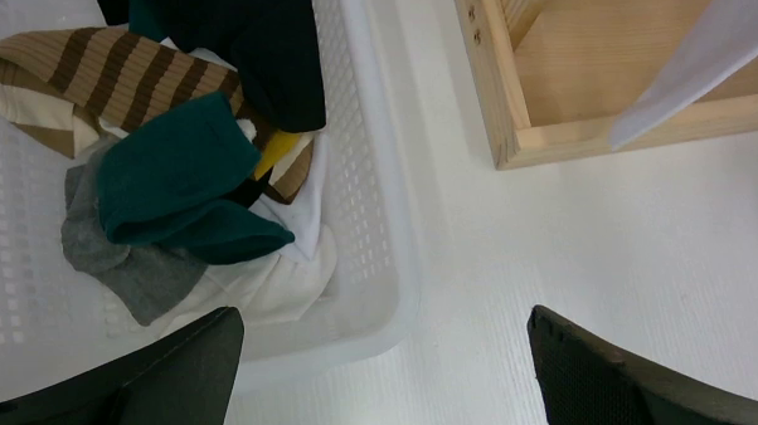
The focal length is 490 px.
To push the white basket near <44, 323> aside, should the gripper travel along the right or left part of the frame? left
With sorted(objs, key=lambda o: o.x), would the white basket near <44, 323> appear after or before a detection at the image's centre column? before
